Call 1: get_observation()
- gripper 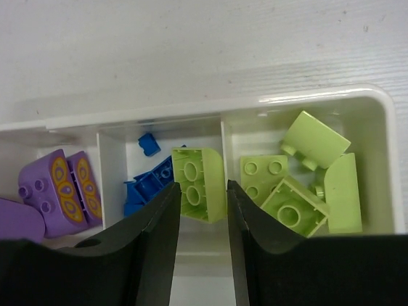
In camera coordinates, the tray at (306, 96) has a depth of 152 mm.
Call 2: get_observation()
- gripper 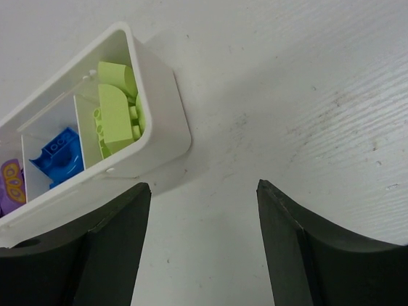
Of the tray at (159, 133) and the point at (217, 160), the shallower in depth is the tray at (159, 133).
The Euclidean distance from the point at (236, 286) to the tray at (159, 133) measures 116 mm.
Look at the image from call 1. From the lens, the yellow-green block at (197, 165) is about 173 mm away.
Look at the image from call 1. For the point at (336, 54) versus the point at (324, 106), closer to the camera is the point at (324, 106).
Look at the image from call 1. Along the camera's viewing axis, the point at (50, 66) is 260 mm out.
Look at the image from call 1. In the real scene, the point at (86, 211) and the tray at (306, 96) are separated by 179 mm, point to point.
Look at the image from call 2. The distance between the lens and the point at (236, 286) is 195 mm.
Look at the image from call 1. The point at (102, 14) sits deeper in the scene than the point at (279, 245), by 178 mm.
